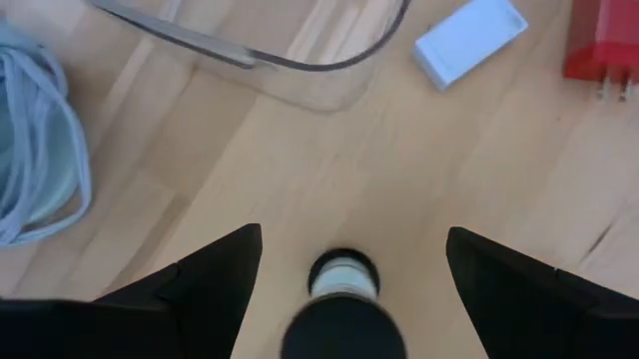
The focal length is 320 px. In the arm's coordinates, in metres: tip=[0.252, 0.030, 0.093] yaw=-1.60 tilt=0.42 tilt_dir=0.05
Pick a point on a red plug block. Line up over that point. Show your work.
Red plug block: pixel (602, 58)
Where the gripper would land: (343, 223)
Error right in the image ≈ 0.148 m
Error up in the image ≈ 0.095 m
Image right, in the arm's axes = (cos(yaw), sin(yaw)) = (cos(-1.60), sin(-1.60)) = (-0.029, -1.000)
Image up, in the arm's axes = (-sin(yaw), cos(yaw)) = (1.000, -0.029)
Move = error right × image right + error up × image up = 0.148 × (-0.029, -1.000) + 0.095 × (1.000, -0.029) = (0.091, -0.151) m
New position = tip + move = (0.252, 0.030) + (0.091, -0.151) = (0.343, -0.121) m
Length of the move = √(0.091² + (-0.151)²) = 0.176 m
Lined up to begin with (within 0.02 m)? 0.176 ≥ 0.02, so no
